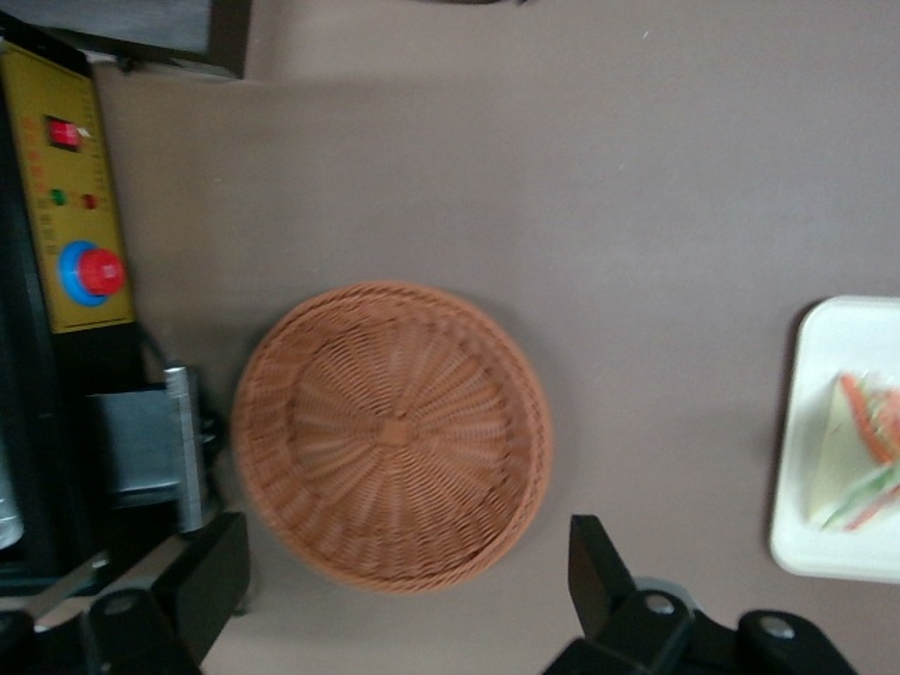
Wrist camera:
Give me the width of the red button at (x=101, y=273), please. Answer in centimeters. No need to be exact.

4cm

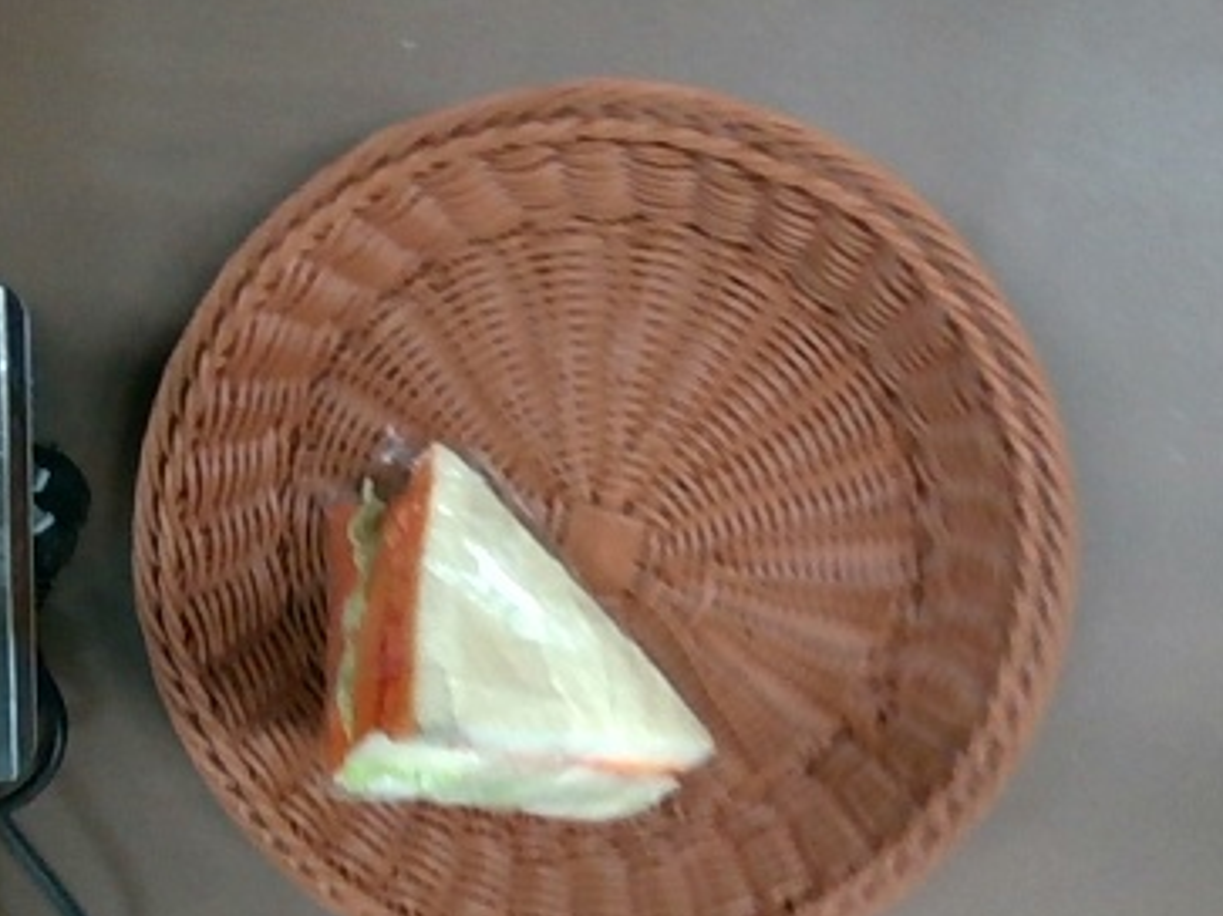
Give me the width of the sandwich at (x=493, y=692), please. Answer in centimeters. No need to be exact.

13cm

